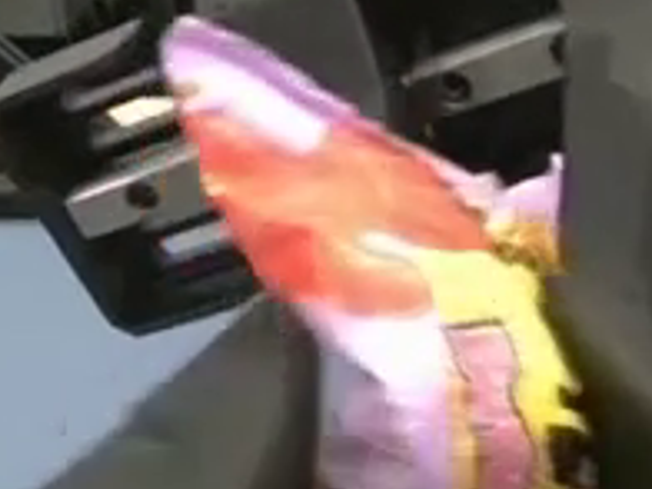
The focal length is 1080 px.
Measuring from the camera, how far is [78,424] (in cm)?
45.6

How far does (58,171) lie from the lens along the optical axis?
0.198 m

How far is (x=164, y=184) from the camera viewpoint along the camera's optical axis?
19.3cm

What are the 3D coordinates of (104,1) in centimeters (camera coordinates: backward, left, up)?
(-296.1, 61.7, 67.9)

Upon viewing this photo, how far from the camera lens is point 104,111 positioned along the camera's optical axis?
0.196 metres

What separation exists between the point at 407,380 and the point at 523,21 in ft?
0.366

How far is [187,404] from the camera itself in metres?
0.078

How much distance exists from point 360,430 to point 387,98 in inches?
3.97

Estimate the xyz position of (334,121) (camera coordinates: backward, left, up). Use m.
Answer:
(-0.097, -0.001, 0.011)

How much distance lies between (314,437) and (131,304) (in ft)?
0.450

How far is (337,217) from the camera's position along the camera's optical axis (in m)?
0.088

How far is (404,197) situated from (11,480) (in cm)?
37.1

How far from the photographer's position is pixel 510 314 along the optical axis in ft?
0.287

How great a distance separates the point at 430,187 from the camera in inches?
3.73

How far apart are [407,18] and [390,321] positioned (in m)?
0.107

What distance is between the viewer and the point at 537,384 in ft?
0.277

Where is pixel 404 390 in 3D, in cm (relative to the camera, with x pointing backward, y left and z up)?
(-7.9, -0.6, -1.0)
